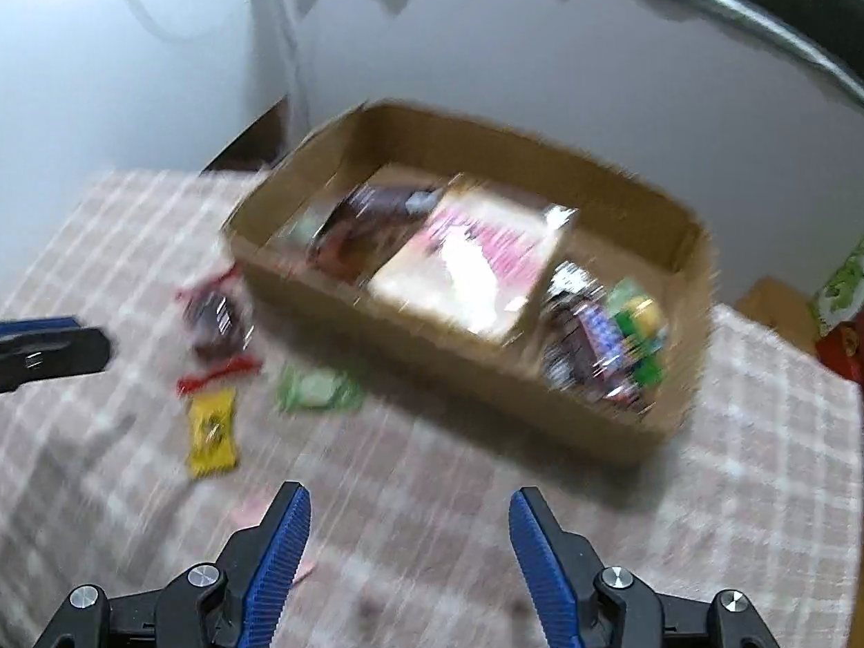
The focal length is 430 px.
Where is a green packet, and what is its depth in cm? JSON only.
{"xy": [305, 389], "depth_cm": 23.3}
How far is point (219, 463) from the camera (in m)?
0.216
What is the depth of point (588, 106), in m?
0.501
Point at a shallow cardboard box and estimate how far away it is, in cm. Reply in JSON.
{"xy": [631, 230], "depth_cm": 25.0}
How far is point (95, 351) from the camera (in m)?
0.140
